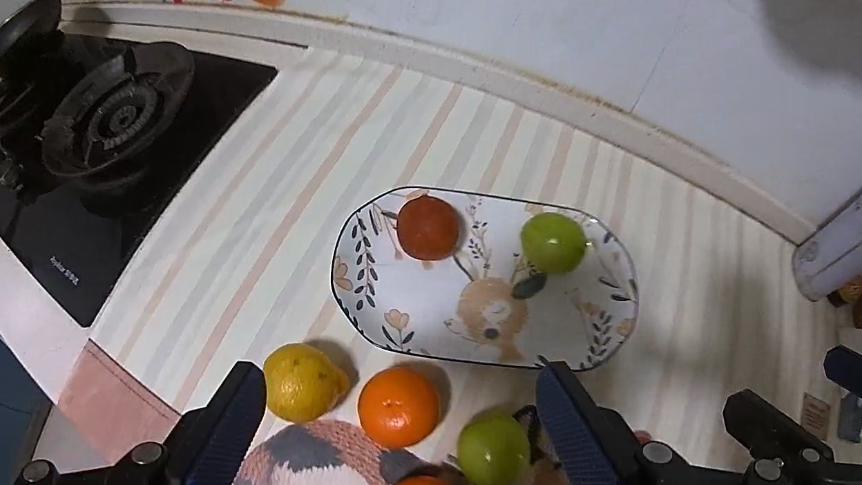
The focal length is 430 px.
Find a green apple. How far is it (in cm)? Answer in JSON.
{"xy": [553, 243], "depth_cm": 34.2}
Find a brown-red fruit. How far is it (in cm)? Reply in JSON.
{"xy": [427, 228], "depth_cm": 34.5}
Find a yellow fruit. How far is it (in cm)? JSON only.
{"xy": [300, 381], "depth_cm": 28.8}
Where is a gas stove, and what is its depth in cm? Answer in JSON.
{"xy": [113, 128], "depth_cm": 46.0}
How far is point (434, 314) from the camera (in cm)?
36.2
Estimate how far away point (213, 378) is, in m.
0.344
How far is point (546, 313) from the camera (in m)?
0.361
